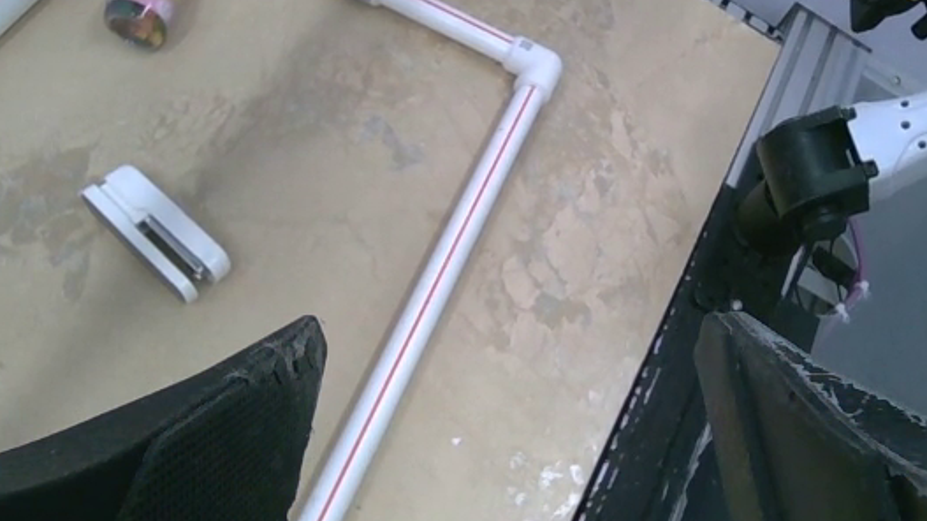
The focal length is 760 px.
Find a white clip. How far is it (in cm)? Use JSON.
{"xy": [167, 242], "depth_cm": 50.3}
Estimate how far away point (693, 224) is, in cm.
66.6
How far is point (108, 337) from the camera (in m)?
0.488
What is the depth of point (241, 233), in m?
0.545
